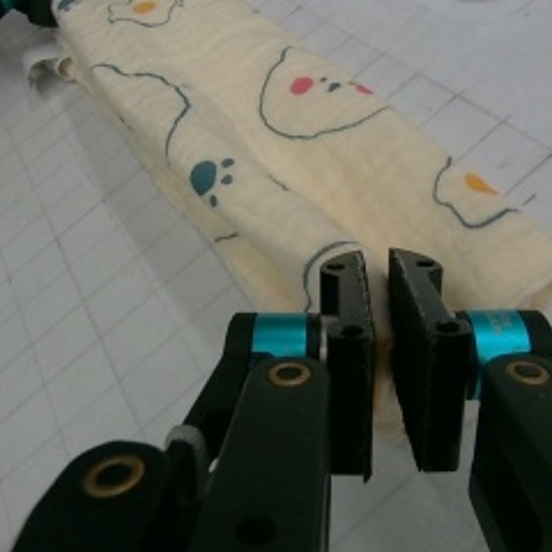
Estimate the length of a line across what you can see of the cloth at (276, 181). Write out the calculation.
True span ≈ 7.2 cm
Edge pixels: (221, 251), (355, 82)
Span in pixels = sqrt((355 - 221)^2 + (251 - 82)^2) = 216 px
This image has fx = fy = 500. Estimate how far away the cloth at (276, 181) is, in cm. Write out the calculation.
Distance from the camera = focal length * true span / span in pixels = 500 * 7.2 / 216 = 16.7 cm
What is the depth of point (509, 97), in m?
0.155
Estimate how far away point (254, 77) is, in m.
0.181
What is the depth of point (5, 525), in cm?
14.4
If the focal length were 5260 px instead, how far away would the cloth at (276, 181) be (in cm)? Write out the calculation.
Distance from the camera = focal length * true span / span in pixels = 5260 * 7.2 / 216 = 175.3 cm
